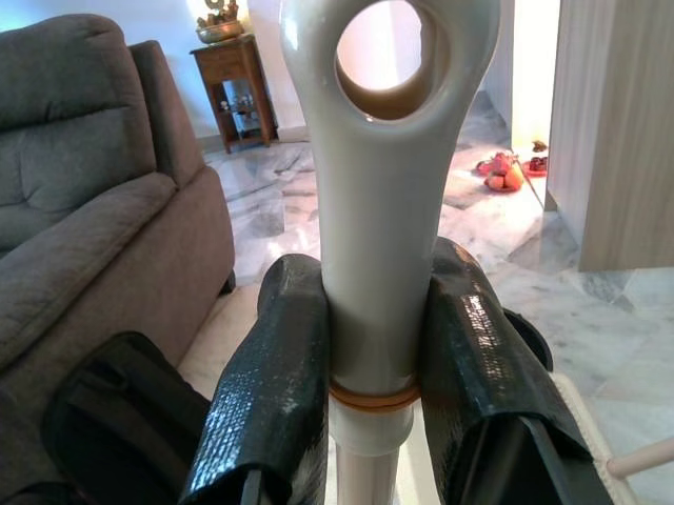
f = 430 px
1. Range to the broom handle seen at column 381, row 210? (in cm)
6.6 centimeters
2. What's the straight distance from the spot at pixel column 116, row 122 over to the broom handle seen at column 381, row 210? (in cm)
113.9 centimeters
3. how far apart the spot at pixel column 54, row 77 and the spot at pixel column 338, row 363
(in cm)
116.1 centimeters
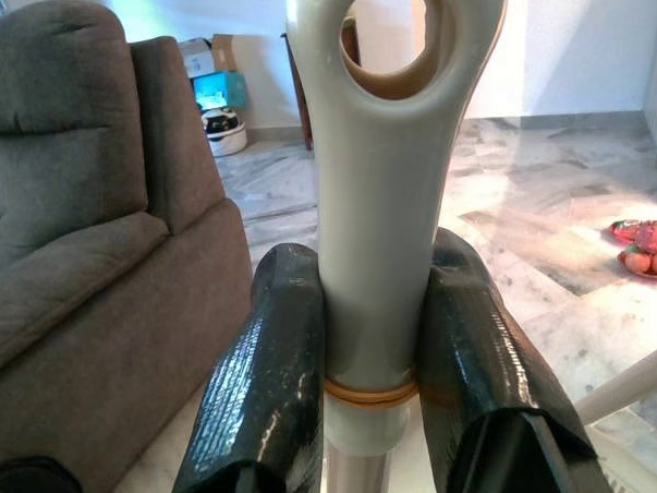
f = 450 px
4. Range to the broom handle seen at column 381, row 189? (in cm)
6.6 centimeters
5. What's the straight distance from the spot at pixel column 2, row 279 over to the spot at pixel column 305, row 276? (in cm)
85.9 centimeters
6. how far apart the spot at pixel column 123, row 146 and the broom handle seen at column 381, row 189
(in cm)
87.8 centimeters
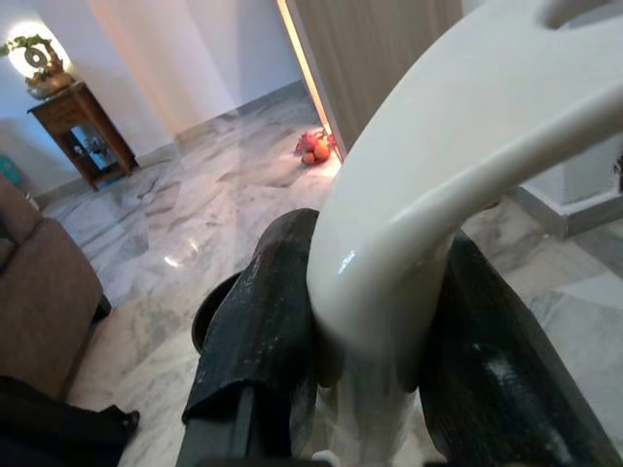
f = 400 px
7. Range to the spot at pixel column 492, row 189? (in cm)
6.3 centimeters
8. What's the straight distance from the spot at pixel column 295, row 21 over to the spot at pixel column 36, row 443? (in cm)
128.3 centimeters
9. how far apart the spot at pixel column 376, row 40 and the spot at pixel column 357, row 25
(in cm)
6.8 centimeters
